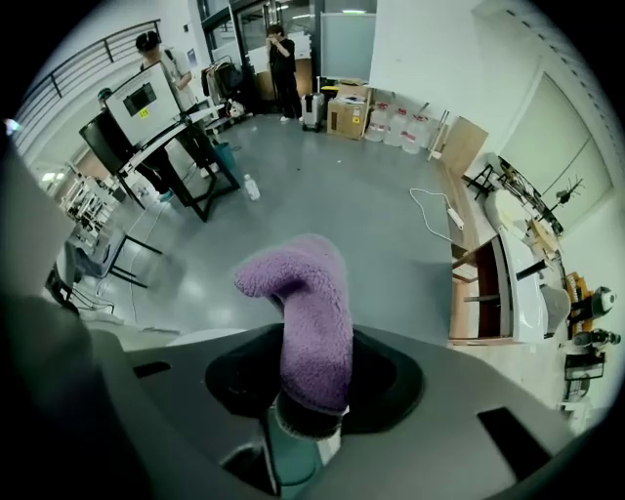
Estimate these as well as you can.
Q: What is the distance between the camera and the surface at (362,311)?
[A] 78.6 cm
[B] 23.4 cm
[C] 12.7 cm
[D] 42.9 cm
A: A
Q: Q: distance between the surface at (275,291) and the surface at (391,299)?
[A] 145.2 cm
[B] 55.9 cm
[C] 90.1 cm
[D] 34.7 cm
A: C
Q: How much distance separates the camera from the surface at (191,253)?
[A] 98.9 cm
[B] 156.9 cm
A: A
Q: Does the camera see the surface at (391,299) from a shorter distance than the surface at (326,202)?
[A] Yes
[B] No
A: A
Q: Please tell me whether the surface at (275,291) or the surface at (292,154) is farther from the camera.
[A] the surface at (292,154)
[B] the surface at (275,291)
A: A
